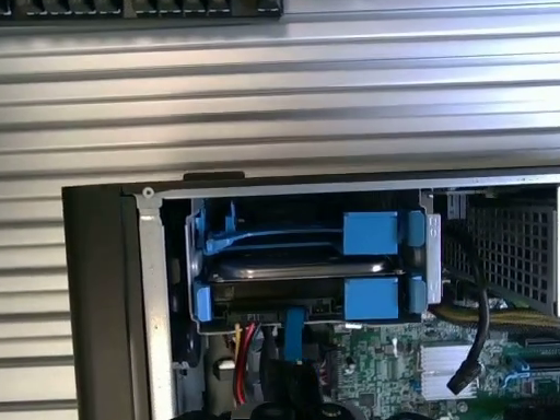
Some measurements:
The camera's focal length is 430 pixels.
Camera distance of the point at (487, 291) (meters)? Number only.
0.269

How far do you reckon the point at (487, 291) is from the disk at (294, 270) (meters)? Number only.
0.131

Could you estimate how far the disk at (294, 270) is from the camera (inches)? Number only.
8.6

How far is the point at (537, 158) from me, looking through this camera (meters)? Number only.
0.382

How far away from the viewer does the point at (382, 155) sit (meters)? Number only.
0.374

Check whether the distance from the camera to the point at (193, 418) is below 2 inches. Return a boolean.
false

